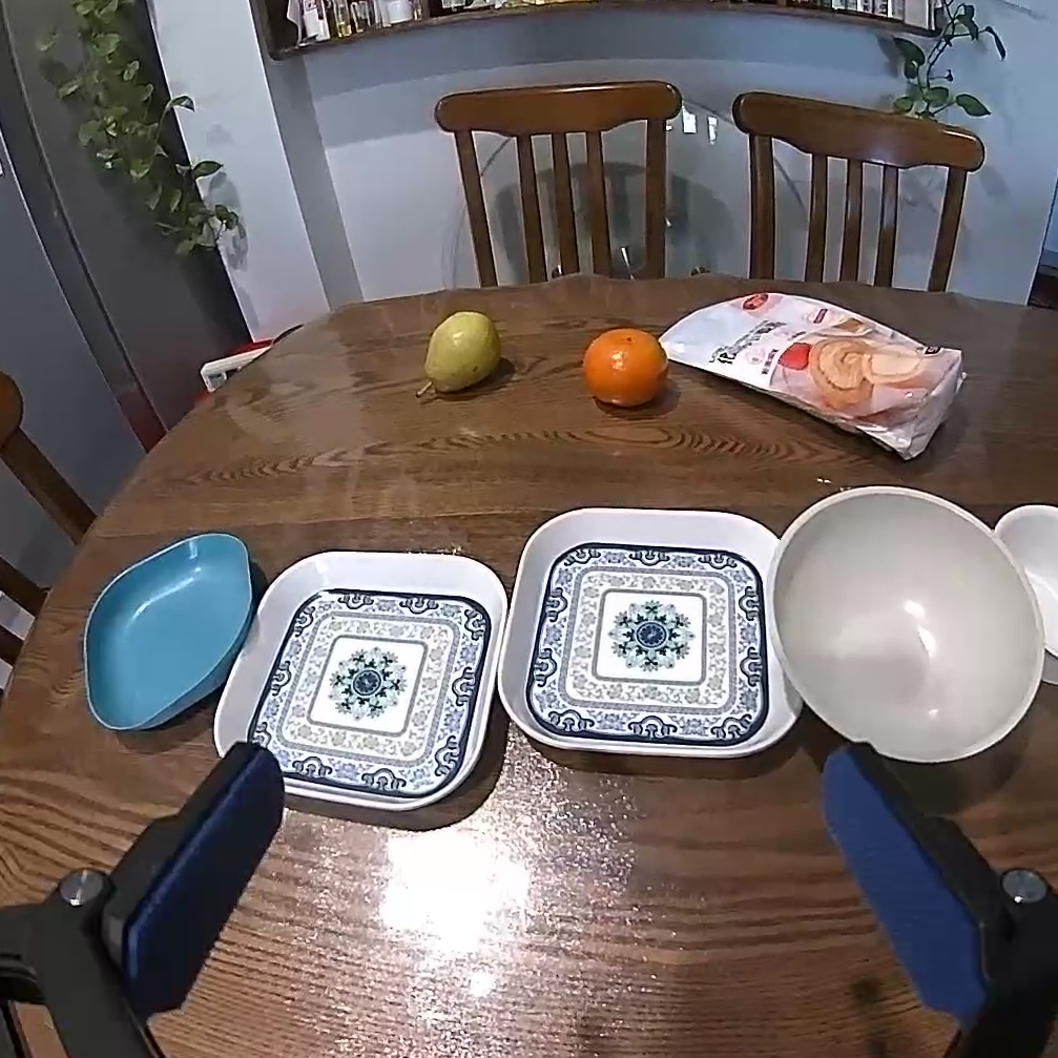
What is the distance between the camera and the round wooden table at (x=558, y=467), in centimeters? Roughly 43.3 cm from the viewpoint.
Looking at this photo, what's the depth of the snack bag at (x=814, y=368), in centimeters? 41.7 cm from the camera.
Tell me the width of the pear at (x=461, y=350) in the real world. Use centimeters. Just about 6.0 cm.
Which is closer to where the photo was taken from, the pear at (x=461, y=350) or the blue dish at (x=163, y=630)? The blue dish is closest.
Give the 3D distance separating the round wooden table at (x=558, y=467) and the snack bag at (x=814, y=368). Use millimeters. I get 196 mm.
